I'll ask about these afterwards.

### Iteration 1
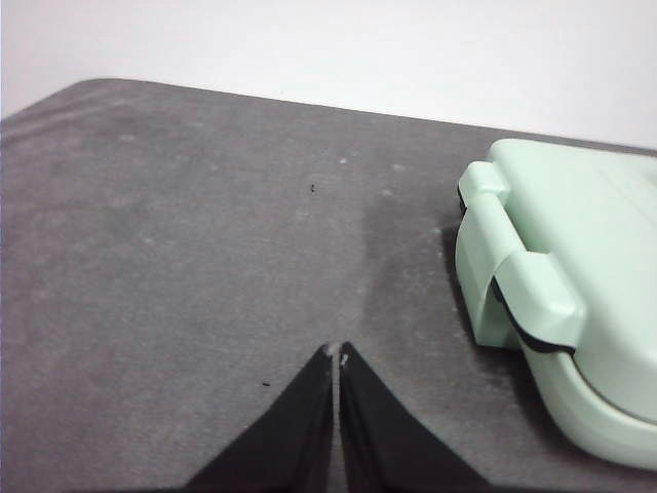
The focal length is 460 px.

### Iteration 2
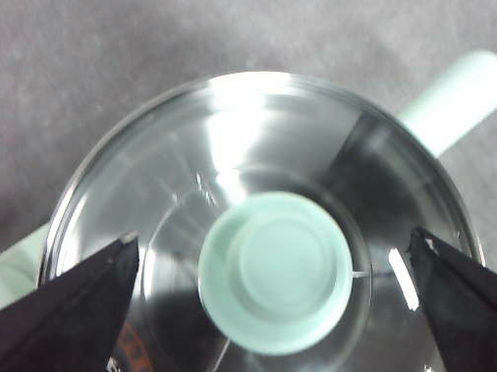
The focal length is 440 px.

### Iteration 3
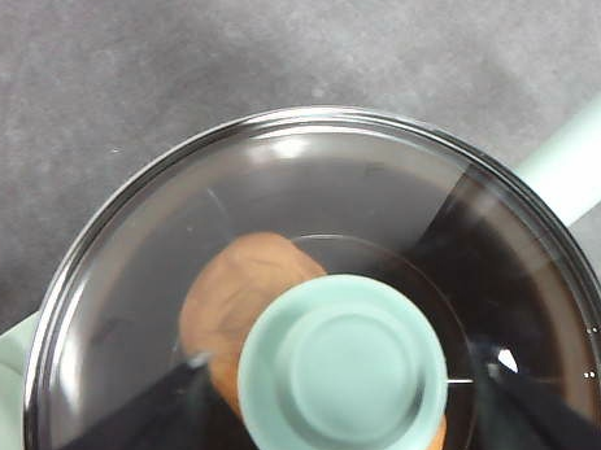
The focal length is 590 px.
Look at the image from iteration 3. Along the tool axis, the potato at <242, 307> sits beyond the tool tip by 4.3 cm.
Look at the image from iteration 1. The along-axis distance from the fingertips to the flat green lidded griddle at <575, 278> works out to 10.3 cm.
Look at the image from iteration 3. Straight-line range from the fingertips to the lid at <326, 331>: 1.1 cm.
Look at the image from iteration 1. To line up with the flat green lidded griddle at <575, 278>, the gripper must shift right.
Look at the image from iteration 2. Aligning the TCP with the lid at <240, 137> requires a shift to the left.
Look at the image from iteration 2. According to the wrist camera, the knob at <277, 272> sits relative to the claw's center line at 0.6 cm down.
